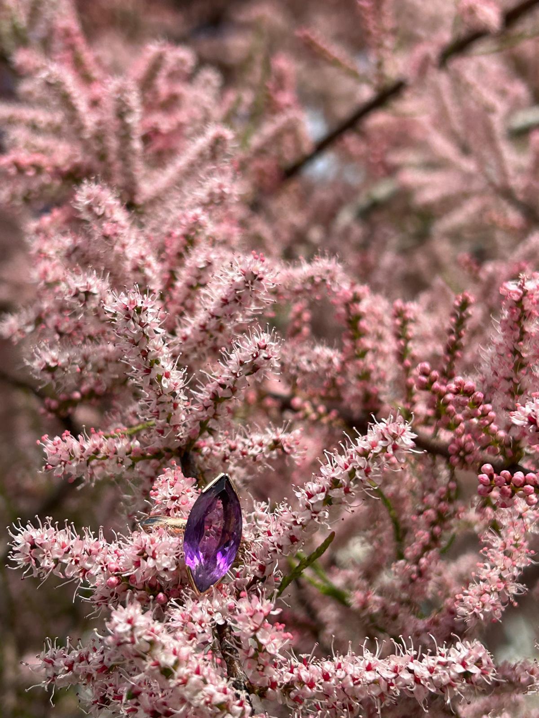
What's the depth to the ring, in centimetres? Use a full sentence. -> Measured from the camera, the ring is 16cm away.
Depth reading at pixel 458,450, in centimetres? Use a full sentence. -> The image puts pixel 458,450 at a depth of 18cm.
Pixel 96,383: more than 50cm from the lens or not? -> no
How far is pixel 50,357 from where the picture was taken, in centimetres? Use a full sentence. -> Measured from the camera, pixel 50,357 is 19cm away.
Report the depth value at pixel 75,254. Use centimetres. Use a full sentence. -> In this image, the depth of pixel 75,254 is roughly 21cm.
